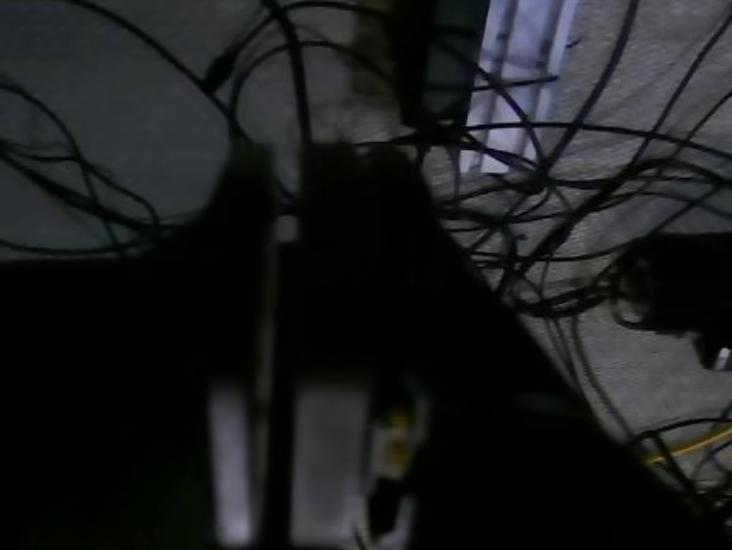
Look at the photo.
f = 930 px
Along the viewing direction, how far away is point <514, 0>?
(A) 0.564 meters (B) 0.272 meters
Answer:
(A) 0.564 meters
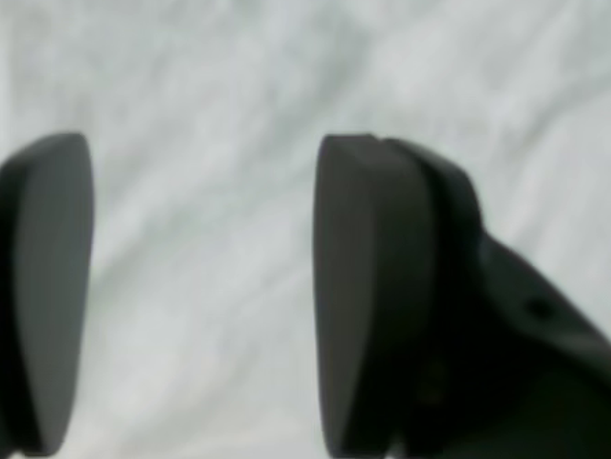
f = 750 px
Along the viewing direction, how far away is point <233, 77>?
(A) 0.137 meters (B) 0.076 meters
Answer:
(A) 0.137 meters
